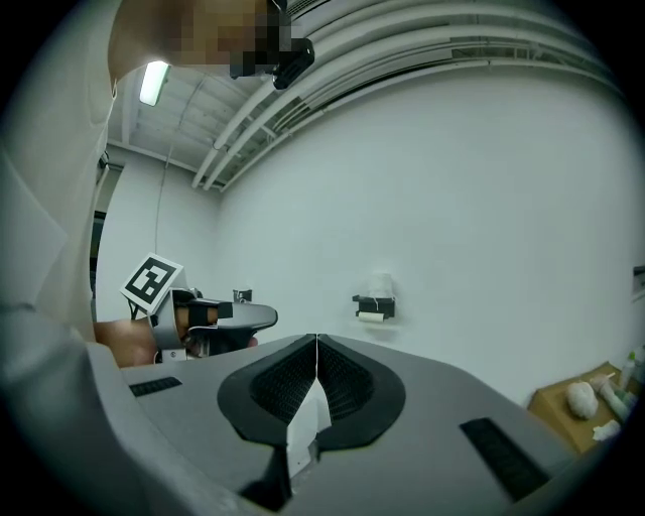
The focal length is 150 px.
**So how far away from us is the surface at (376, 259) in this picture?**
About 68.6 cm.

**Is the surface at (433, 291) further back in the scene than the surface at (251, 249)?**
Nope.

**How long would a straight line from the surface at (309, 354) to the surface at (433, 291) be?**
About 63.6 cm.

**how far away is the surface at (312, 285) from the camera in this shot**
About 87.7 cm.

**Does the surface at (385, 165) fall at a range of less than 50 cm from the camera?**
Nope.

**What distance separates the surface at (311, 166) from the surface at (312, 285)?**
About 84.1 cm.

**How far away does the surface at (309, 354) sit from the point where this was shot?**
About 9.5 cm.

**Estimate the camera's range to the surface at (311, 166).**
About 101.5 cm.

